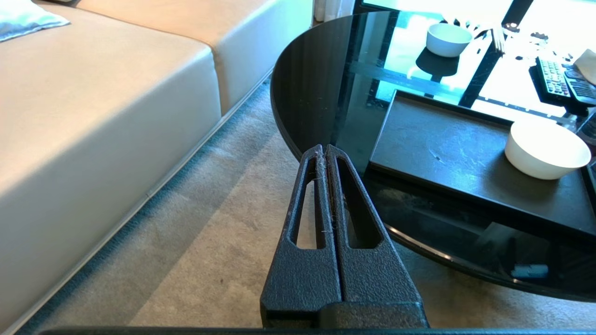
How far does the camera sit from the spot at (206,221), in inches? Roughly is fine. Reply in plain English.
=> The spot at (206,221) lies at roughly 37 inches from the camera.
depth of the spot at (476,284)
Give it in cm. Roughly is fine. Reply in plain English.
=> The depth of the spot at (476,284) is 85 centimeters.
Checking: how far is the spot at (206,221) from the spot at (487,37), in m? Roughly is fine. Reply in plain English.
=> Straight-line distance, the spot at (206,221) to the spot at (487,37): 1.04 meters.
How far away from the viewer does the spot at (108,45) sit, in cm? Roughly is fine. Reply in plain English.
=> Measured from the camera, the spot at (108,45) is 80 centimeters away.
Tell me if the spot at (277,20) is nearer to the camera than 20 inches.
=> No.
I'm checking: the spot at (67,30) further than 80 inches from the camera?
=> No.
